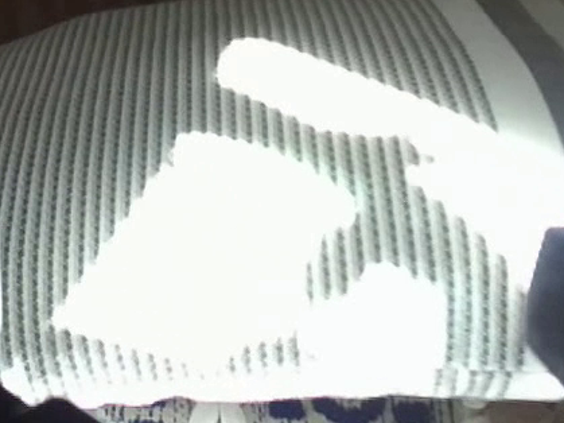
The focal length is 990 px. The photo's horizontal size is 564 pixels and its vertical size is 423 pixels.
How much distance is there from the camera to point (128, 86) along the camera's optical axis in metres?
0.51

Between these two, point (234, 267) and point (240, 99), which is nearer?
point (234, 267)

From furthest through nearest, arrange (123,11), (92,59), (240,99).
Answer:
1. (123,11)
2. (92,59)
3. (240,99)

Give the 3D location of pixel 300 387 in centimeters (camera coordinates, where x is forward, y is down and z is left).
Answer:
(45.3, 7.7, -0.7)

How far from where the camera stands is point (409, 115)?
1.560ft

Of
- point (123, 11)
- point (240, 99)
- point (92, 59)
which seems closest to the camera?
point (240, 99)

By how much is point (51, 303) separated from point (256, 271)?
3.58 inches

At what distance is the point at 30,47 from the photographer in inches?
22.86

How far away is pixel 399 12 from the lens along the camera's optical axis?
56.3 cm

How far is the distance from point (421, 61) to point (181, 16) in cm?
14.6

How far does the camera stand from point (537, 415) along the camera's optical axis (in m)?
0.57

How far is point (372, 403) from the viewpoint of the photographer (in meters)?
0.56

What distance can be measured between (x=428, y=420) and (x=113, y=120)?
23.3 cm

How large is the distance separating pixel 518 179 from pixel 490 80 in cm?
6.9

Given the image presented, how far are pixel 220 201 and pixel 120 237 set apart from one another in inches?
1.88

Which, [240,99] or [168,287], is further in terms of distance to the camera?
[240,99]

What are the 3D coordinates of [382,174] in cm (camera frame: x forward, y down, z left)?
(45.2, -1.7, -4.2)

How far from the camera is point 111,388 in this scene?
0.44 metres

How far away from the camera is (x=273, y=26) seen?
549mm

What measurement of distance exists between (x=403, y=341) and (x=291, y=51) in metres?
0.17

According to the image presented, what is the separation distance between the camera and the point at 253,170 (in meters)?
0.46

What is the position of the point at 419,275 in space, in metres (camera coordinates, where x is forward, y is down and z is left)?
(0.432, 0.026, -0.054)

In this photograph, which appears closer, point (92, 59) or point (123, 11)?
point (92, 59)
